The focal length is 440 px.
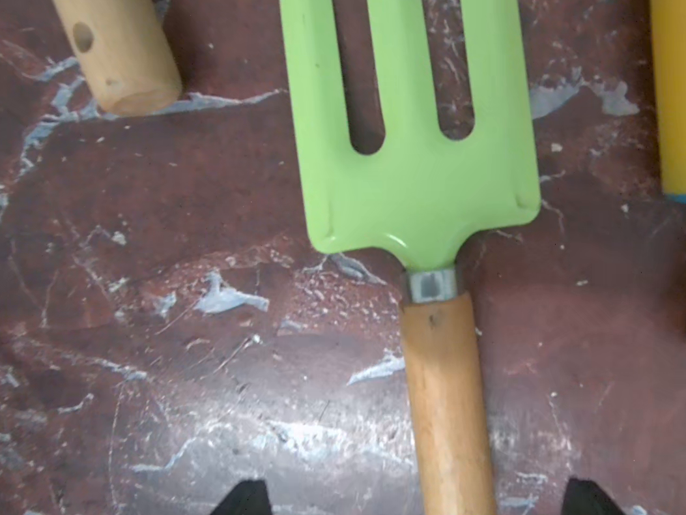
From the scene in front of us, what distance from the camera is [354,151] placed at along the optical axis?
0.442ft

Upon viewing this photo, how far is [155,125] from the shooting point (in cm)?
15.5

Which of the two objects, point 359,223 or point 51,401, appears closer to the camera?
point 359,223

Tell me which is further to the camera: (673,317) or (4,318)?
(4,318)

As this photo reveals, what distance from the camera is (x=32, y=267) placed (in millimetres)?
175

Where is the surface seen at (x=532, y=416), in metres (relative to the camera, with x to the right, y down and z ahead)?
(0.066, 0.051, 0.144)

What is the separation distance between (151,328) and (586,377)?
0.500 feet

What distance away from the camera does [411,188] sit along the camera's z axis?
0.427 ft

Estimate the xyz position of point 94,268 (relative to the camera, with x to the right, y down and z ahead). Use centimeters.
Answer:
(-8.4, 0.3, 17.0)

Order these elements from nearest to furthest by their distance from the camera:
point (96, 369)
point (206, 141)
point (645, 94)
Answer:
point (645, 94) < point (206, 141) < point (96, 369)

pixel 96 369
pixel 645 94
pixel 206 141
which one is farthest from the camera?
pixel 96 369

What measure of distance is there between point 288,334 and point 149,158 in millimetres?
71

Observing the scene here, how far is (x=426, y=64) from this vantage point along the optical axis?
0.13 m

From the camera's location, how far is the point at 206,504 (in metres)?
0.18

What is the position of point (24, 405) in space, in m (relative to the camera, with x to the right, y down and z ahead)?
(-0.117, 0.051, 0.188)

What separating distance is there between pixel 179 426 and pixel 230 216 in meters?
0.08

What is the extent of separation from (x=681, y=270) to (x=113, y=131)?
19.0cm

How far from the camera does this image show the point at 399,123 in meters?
0.13

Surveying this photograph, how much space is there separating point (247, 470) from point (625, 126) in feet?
0.56

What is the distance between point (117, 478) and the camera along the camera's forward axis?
0.18m

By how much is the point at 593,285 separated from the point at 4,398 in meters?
0.22

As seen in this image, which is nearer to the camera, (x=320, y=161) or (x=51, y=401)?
(x=320, y=161)

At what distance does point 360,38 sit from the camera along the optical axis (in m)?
0.14
